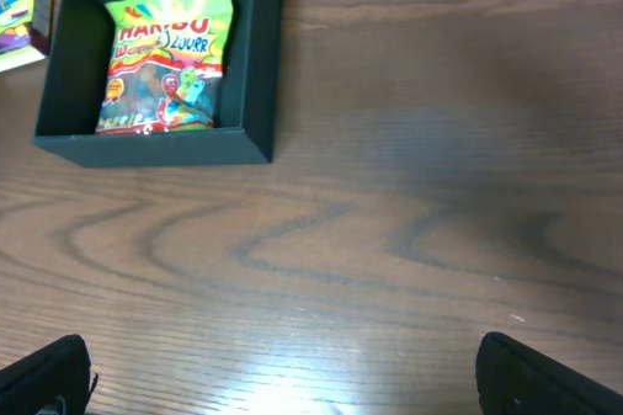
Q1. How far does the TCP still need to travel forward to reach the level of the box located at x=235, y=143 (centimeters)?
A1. Around 24.8 centimeters forward.

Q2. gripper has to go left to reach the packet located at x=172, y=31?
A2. Yes

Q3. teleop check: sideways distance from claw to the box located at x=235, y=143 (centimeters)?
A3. From here, 3.5 centimeters to the left.

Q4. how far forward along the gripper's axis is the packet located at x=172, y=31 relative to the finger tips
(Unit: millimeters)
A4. Something like 370 millimeters.

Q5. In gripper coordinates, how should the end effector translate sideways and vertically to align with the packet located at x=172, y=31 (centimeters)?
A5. Go 10.7 centimeters to the left and 7.8 centimeters up.

